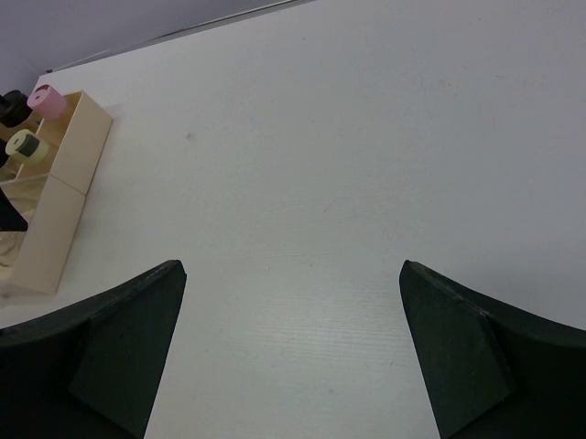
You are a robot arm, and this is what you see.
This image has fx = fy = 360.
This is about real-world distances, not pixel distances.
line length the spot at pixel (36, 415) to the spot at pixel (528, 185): 42.2 cm
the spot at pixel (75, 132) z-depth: 57.8 cm
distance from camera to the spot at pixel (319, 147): 47.4 cm
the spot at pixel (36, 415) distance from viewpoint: 6.8 cm
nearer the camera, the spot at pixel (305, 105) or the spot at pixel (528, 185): the spot at pixel (528, 185)
